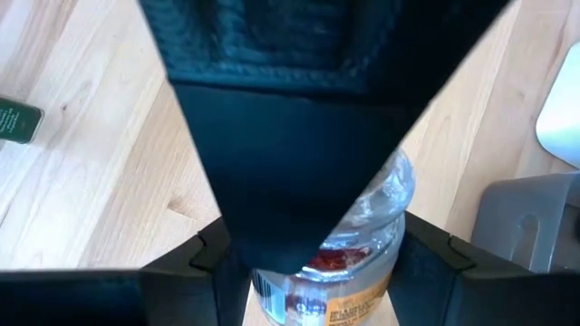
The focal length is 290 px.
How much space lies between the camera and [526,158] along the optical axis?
269 millimetres

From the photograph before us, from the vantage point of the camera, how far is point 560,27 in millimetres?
284

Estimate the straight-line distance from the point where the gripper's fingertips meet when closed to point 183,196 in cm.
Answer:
17.2

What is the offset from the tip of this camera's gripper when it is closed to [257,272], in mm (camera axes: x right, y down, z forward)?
(-19, 11, -32)

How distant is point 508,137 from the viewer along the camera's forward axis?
0.270 metres

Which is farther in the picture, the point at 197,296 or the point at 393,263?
the point at 393,263

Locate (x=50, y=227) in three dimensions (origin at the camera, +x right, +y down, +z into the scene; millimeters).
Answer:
(-197, 54, 241)

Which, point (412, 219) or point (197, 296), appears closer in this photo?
point (197, 296)

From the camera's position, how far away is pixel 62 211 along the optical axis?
0.795ft

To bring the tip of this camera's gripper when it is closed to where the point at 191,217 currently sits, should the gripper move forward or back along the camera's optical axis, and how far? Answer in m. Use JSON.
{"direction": "forward", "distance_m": 0.139}

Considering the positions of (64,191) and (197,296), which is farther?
(64,191)

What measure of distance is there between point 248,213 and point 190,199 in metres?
0.208

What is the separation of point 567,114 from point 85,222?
1.451 ft

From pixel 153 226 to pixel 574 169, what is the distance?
38.2 centimetres

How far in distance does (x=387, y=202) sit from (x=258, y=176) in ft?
0.115

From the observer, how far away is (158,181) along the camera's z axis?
24.9cm

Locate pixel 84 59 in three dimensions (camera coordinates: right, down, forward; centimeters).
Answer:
(-17.8, -9.0, 25.5)

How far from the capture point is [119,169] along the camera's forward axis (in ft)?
0.814

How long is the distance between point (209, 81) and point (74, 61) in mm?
288

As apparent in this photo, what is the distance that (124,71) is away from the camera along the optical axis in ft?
0.841

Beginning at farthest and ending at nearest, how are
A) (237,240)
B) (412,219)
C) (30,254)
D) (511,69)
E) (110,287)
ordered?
(511,69) > (30,254) > (412,219) > (237,240) > (110,287)

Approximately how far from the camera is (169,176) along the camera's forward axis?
0.821ft

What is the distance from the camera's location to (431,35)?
0.033 m

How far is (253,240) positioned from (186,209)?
0.204 metres

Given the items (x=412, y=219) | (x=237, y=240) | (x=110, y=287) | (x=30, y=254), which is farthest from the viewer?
(x=30, y=254)

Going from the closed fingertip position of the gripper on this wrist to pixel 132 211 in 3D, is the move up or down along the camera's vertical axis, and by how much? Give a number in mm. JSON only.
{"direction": "down", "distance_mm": 23}

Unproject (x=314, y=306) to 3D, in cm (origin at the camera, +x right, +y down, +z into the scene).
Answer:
(0.7, 3.7, 7.5)
